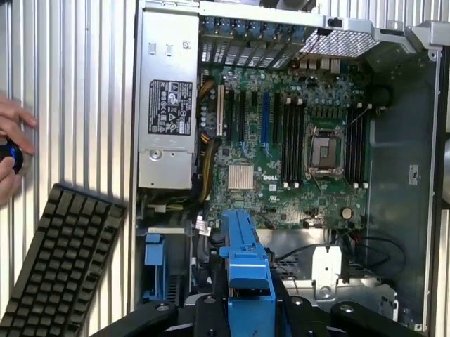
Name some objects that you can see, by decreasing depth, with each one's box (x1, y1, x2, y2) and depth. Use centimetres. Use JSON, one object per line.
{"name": "green motherboard", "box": [200, 61, 371, 229], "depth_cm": 50.3}
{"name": "black keyboard", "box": [0, 185, 126, 337], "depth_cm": 44.7}

